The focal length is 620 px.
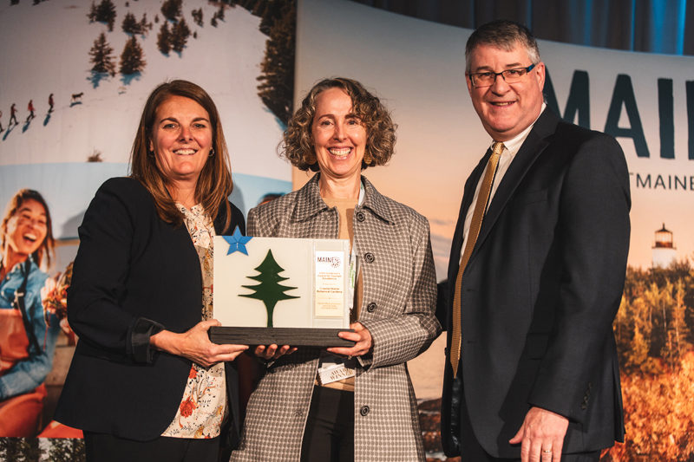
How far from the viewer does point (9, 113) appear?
347cm

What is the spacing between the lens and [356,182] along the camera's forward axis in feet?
7.13

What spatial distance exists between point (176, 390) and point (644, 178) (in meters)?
3.39

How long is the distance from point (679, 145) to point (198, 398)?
3614 millimetres

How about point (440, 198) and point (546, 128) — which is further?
point (440, 198)

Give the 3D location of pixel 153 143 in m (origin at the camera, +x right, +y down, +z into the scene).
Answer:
(-0.64, -0.29, 2.03)

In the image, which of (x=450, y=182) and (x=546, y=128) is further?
(x=450, y=182)

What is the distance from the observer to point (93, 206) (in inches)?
71.8

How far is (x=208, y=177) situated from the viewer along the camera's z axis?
83.5 inches

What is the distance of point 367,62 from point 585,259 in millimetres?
2613

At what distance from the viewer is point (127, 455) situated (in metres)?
1.69

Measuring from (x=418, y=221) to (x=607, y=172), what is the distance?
751 millimetres

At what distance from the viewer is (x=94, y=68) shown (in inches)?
138

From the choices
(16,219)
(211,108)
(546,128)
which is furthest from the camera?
(16,219)

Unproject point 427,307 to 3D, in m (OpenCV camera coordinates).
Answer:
(0.27, 0.25, 2.05)

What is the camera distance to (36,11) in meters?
3.54

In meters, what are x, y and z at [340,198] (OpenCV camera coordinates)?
(-0.02, -0.11, 2.15)

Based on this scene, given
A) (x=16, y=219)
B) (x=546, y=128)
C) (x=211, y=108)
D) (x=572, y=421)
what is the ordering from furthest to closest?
1. (x=16, y=219)
2. (x=211, y=108)
3. (x=546, y=128)
4. (x=572, y=421)

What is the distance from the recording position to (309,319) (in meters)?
1.74

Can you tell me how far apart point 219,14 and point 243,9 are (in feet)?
0.46

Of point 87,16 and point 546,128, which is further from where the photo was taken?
point 87,16

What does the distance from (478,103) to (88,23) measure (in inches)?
103

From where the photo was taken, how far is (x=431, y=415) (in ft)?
12.1
